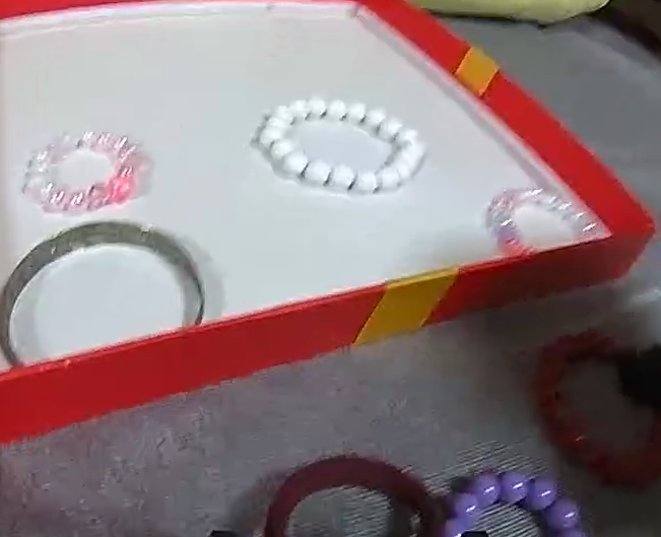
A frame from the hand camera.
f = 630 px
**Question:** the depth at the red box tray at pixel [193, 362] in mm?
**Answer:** 160 mm

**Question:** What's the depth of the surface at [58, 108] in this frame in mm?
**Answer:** 253 mm

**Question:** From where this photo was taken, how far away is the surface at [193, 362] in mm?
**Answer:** 160 mm

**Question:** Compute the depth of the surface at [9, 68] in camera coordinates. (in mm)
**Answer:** 273 mm

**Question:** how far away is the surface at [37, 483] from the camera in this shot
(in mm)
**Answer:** 140 mm

